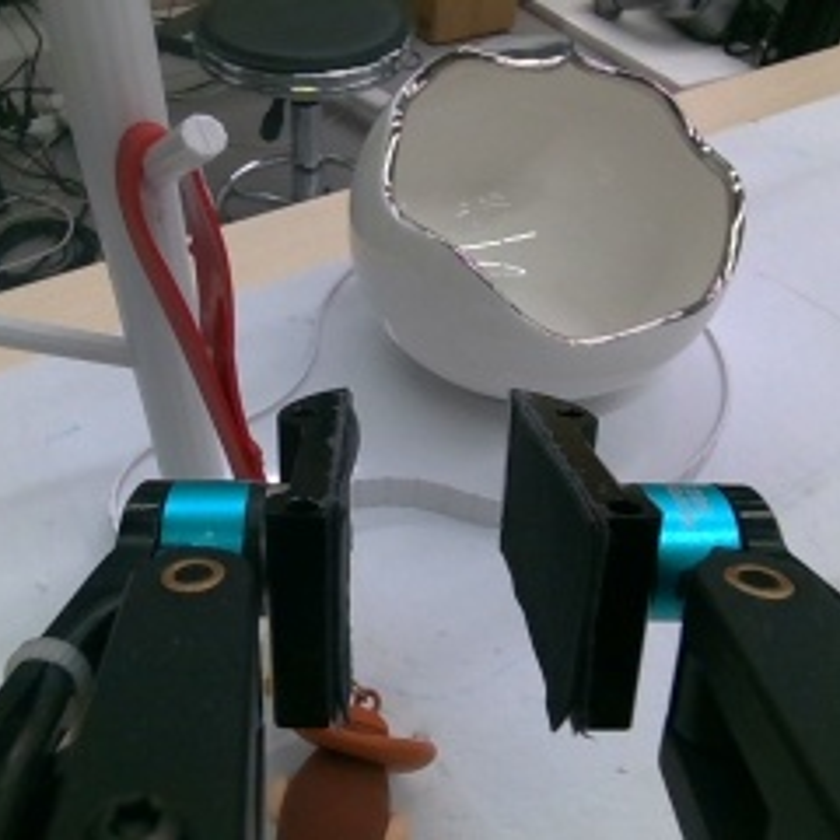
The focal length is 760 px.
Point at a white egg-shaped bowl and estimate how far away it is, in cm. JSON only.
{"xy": [551, 201], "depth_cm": 31.4}
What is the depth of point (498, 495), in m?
0.261
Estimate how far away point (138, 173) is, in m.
0.150
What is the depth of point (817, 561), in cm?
26.1
